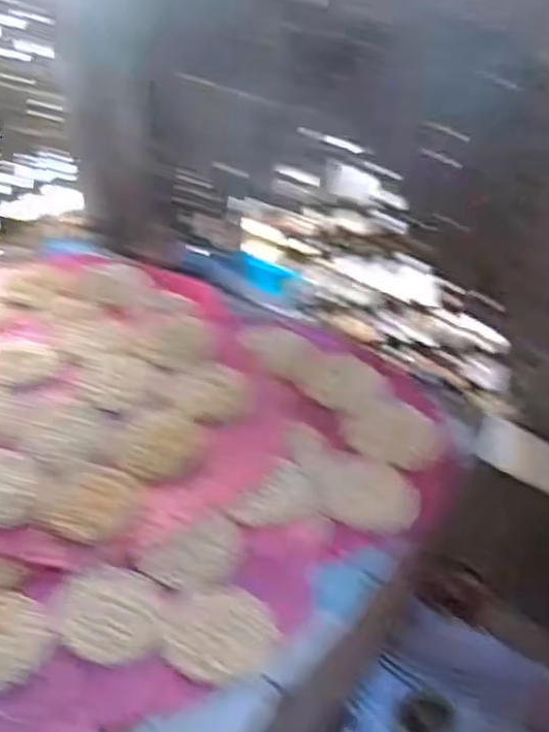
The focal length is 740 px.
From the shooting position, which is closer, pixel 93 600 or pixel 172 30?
pixel 93 600

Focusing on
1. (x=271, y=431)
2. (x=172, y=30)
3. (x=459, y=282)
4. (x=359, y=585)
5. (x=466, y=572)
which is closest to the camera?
(x=359, y=585)

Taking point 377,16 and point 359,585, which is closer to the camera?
point 359,585

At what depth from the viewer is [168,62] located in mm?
1102

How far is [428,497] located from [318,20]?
596mm

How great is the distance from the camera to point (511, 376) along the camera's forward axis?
92.1cm

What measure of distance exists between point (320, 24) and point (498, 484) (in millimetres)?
575

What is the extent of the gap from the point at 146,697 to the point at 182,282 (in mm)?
551

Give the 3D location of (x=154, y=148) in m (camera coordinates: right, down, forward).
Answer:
(-0.184, -0.309, 1.172)

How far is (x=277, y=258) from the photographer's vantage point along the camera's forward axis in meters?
1.13

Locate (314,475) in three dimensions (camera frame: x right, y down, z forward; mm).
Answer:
(34, 102, 645)

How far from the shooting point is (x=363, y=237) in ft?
3.30

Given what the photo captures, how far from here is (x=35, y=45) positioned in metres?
1.09

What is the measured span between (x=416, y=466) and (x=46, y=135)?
2.607ft

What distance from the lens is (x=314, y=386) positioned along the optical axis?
2.441 ft

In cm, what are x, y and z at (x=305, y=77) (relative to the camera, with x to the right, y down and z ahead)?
(3.4, -33.9, 99.8)

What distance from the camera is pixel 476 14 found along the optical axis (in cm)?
84.9

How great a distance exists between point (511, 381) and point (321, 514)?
40.5 centimetres

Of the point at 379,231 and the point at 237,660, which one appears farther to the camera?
the point at 379,231

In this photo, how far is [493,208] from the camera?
2.917ft

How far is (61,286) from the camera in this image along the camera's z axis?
0.87m

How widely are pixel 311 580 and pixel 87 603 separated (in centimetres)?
17.5

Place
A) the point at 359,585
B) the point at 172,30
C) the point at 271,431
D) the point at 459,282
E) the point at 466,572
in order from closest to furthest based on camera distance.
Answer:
the point at 359,585 → the point at 271,431 → the point at 466,572 → the point at 459,282 → the point at 172,30
